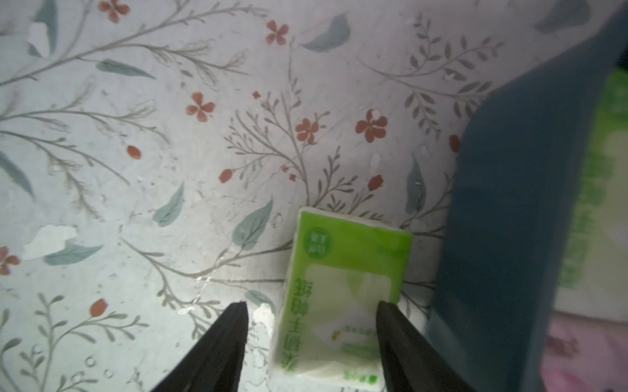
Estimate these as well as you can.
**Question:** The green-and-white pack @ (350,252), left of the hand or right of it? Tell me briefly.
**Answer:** Easy: right.

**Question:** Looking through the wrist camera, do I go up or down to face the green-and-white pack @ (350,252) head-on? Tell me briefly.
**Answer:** Nudge it up.

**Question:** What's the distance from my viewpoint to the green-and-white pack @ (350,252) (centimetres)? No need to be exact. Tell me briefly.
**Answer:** Close to 10 cm.

